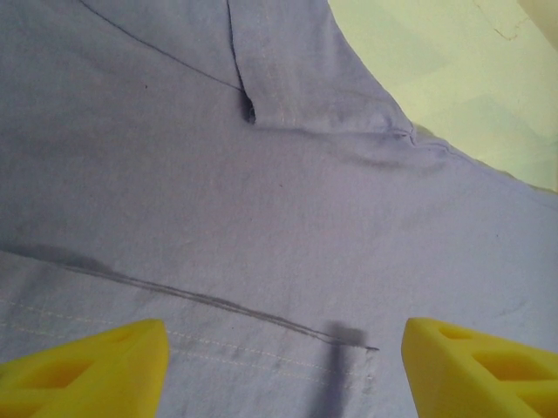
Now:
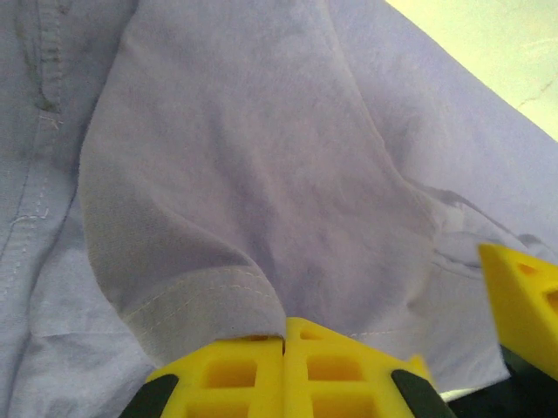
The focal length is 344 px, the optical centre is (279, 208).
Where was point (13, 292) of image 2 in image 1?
out of view
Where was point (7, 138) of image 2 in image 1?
out of view
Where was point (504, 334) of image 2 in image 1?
moved
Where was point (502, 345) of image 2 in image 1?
moved
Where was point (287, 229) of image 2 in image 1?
out of view
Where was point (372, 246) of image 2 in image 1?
out of view
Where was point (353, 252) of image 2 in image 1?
out of view
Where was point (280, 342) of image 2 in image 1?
moved
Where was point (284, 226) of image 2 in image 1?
out of view
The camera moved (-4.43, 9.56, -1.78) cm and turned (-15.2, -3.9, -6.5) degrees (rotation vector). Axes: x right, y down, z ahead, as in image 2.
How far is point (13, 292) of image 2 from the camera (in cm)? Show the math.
Same point in image 1: out of view, so can't triangulate
Depth ≈ 13.3 cm
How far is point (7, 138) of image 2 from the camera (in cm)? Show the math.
Same point in image 1: out of view, so can't triangulate
Depth ≈ 12.3 cm
